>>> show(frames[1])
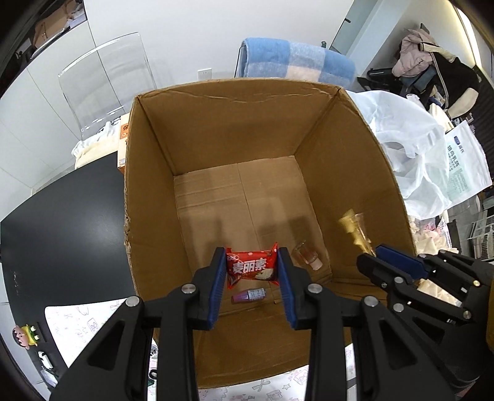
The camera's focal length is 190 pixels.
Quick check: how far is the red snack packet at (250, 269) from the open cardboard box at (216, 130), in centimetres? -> 21.3 centimeters.
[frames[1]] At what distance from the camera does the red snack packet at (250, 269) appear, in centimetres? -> 11.2 centimeters.
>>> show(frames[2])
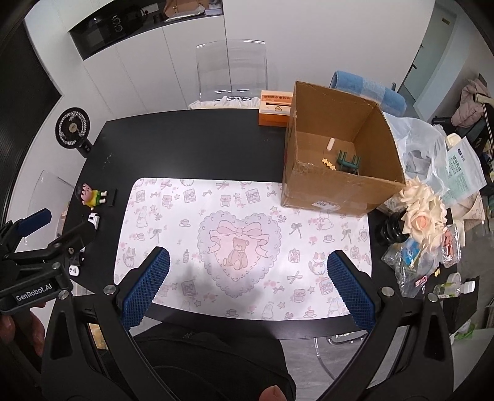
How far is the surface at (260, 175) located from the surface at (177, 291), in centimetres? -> 41.8 centimeters.
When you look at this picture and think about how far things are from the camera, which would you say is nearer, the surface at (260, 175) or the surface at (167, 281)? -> The surface at (167, 281).
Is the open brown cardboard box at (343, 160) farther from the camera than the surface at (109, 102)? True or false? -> False.
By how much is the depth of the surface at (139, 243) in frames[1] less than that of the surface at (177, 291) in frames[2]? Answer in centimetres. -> 31.8 centimeters.
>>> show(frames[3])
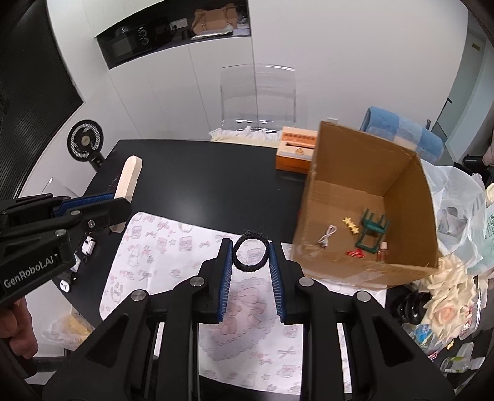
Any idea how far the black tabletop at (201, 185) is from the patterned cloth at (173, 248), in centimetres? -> 21.3 centimeters.
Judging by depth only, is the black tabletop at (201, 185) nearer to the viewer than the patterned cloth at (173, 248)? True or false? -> False.
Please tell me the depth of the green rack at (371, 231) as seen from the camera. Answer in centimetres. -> 44.4 centimeters.
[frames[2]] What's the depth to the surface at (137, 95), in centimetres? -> 132.2 centimeters.
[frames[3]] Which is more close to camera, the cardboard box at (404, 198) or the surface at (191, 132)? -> The cardboard box at (404, 198).
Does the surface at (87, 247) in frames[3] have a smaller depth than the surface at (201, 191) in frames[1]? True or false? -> False.
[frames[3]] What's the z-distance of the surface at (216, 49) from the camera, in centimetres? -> 91.7 centimeters.
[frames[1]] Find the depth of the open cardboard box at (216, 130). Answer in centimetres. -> 25.8 centimeters.
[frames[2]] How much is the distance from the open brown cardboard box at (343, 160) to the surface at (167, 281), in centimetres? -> 62.2 centimeters.
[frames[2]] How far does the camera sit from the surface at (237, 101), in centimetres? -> 111.9 centimeters.
